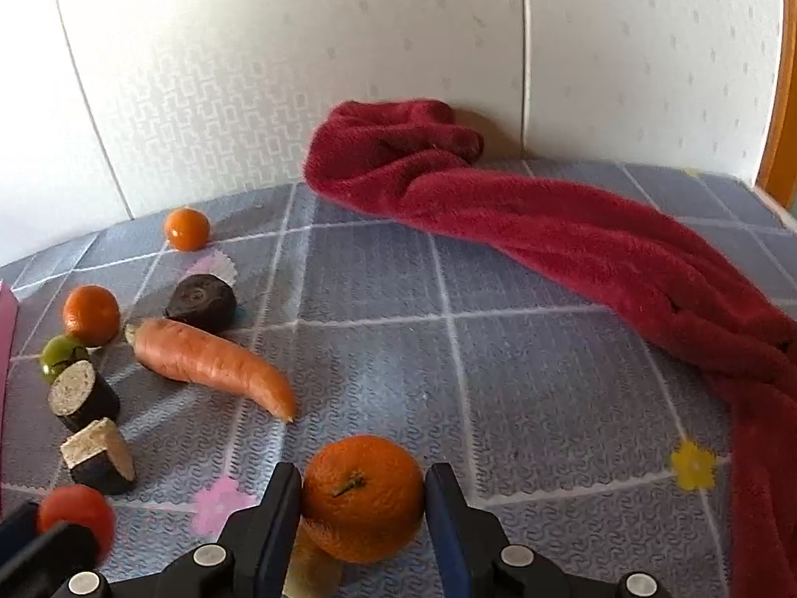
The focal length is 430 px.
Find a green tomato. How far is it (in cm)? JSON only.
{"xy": [60, 353], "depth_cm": 20.4}
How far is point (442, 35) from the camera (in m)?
0.271
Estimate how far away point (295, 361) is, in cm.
21.3
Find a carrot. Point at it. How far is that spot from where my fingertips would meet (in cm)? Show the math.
Where the fingertips would meet: pixel (365, 478), depth ≈ 12.9 cm
Carrot: pixel (183, 353), depth ≈ 19.6 cm
Forward = object depth − fingertip depth = 19.6 − 12.9 = 6.7 cm
Right of the fingertips ≈ -8.8 cm
Down from the fingertips ≈ -4.0 cm
Total distance = √(forward² + right² + down²) = √(6.7² + (-8.8)² + (-4.0)²) = 11.8 cm
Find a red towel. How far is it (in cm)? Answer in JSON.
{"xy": [369, 149], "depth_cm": 25.2}
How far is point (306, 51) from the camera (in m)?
0.279
